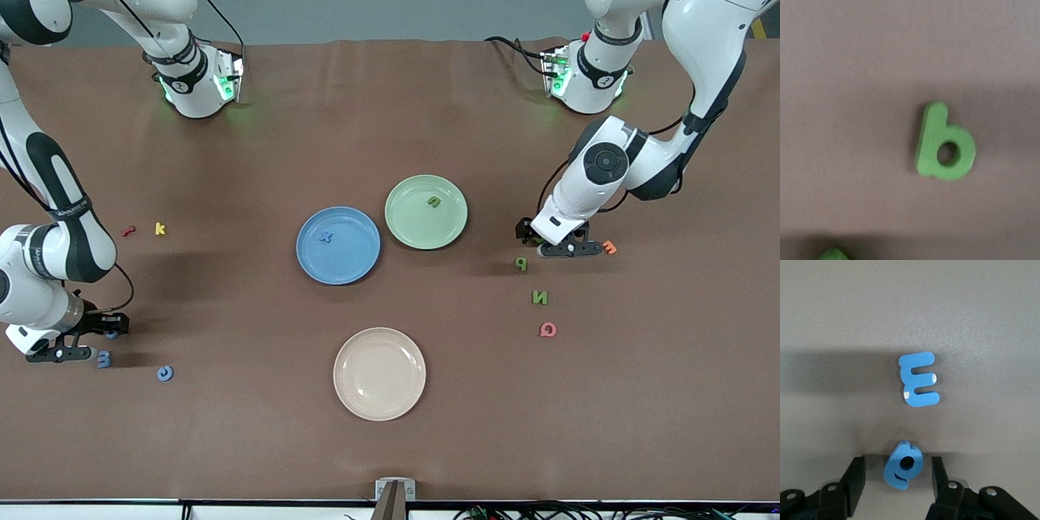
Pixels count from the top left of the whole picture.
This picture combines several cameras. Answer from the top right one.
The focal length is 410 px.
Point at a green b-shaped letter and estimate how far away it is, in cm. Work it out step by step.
Position in the image: (944, 143)
Opposite edges: (919, 136), (974, 147)
Span in pixels = sqrt((974 - 919)**2 + (147 - 136)**2) = 56 px
Physical span ~ 2.5 cm
Depth = focal length * physical span / span in pixels = 410 * 2.5 / 56 = 18.3 cm
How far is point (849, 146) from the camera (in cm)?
18.5
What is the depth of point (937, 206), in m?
0.190
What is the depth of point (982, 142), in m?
0.184
